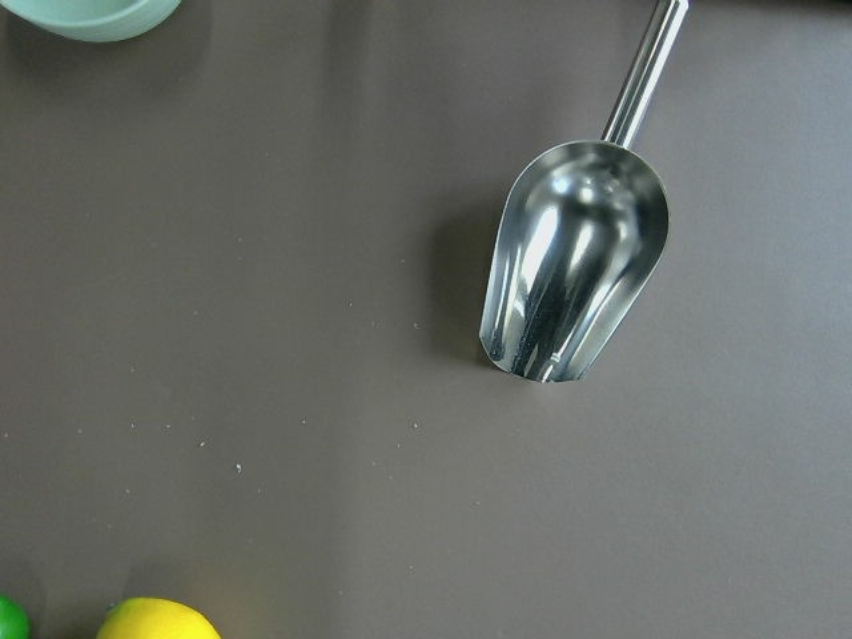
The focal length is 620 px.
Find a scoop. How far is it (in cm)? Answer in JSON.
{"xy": [583, 225], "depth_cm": 38.9}
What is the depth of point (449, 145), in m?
0.408
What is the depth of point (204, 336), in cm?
39.4
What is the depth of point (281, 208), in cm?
40.2
